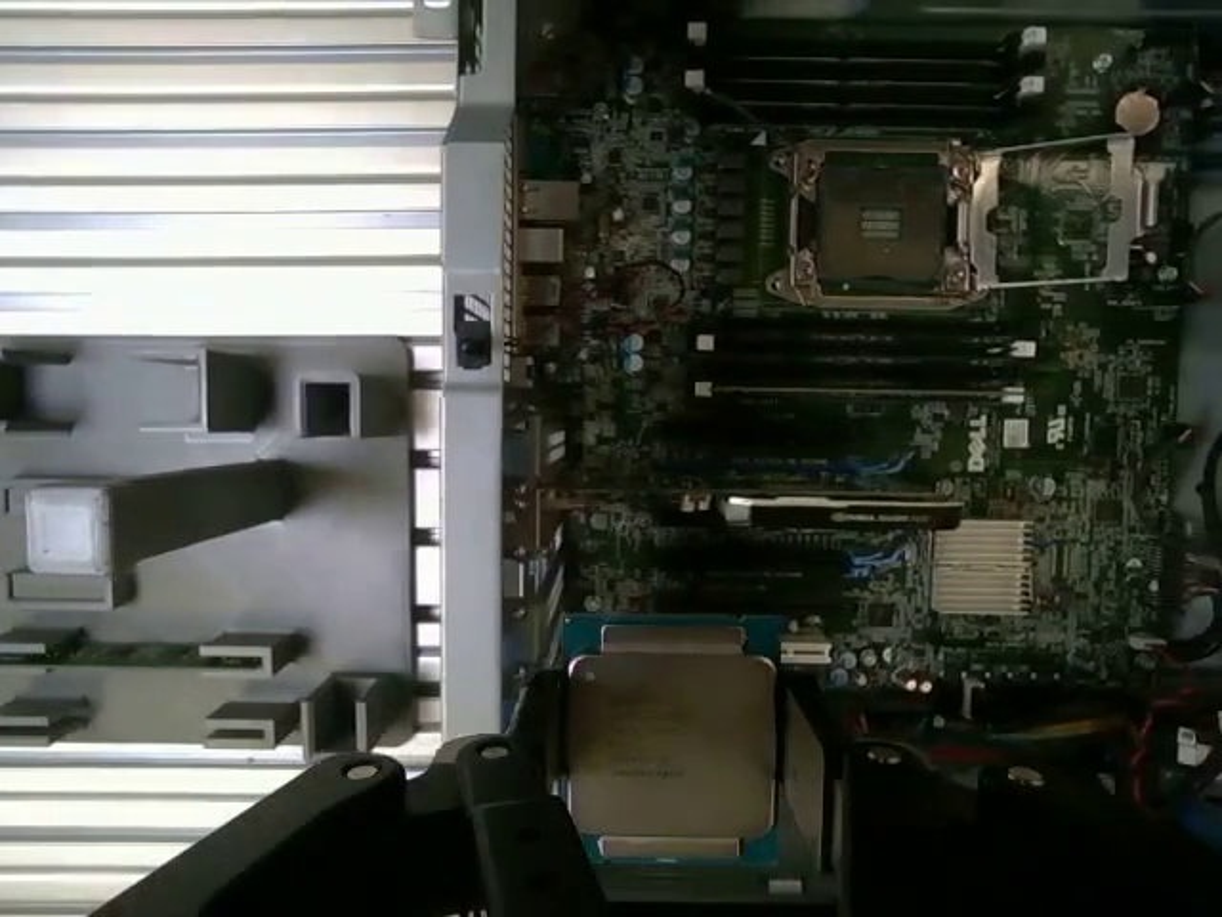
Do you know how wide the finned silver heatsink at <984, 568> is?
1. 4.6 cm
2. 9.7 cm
1. 4.6 cm
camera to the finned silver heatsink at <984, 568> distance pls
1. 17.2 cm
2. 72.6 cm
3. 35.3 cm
3. 35.3 cm
